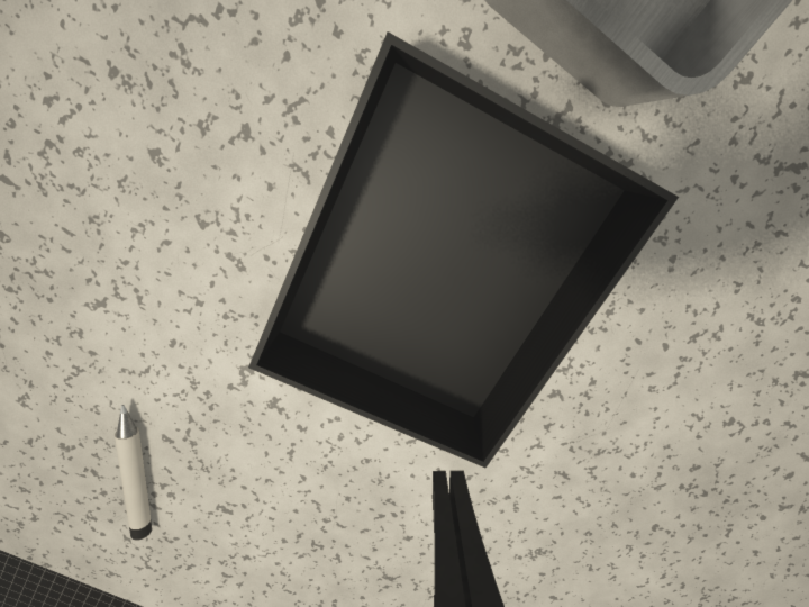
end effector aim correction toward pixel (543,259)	right: 7.7 cm, up: 0.1 cm
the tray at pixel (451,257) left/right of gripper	right
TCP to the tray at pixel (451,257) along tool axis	17.8 cm
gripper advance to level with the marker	17.1 cm
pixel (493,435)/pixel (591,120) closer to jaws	pixel (493,435)
